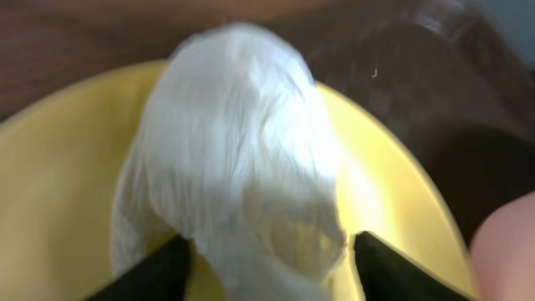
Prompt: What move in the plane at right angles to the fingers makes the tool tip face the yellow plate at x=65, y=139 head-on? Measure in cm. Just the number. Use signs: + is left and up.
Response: +7.1, +3.4

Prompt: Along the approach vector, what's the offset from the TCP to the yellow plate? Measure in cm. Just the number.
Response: 1.6

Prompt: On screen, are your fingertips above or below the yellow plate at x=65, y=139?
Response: below

